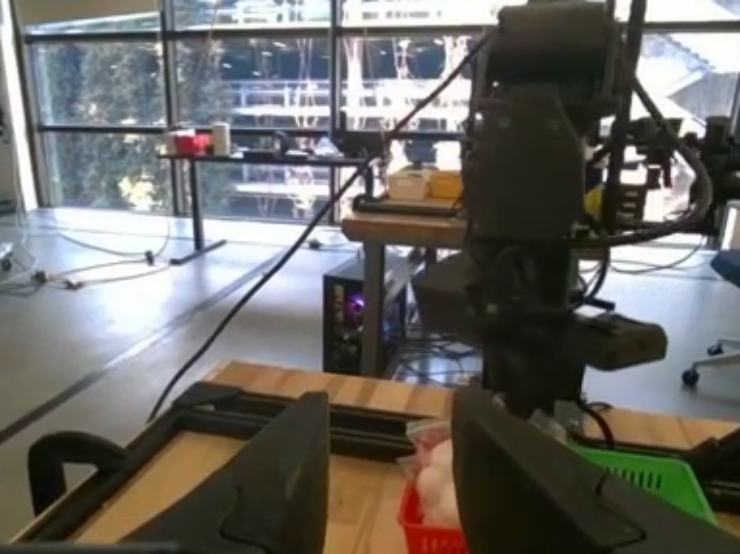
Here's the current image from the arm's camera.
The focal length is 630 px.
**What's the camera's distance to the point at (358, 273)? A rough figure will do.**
About 2.72 m from the camera.

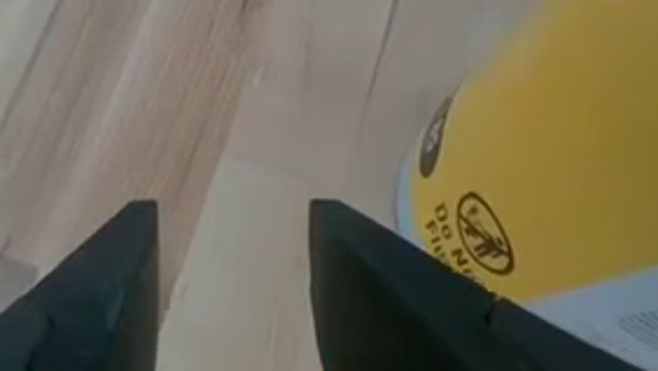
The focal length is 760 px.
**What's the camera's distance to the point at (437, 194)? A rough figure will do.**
About 0.24 m from the camera.

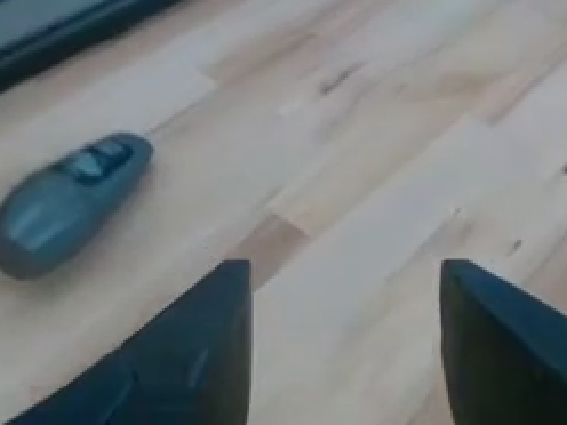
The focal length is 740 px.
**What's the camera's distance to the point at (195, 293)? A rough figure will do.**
About 0.09 m from the camera.

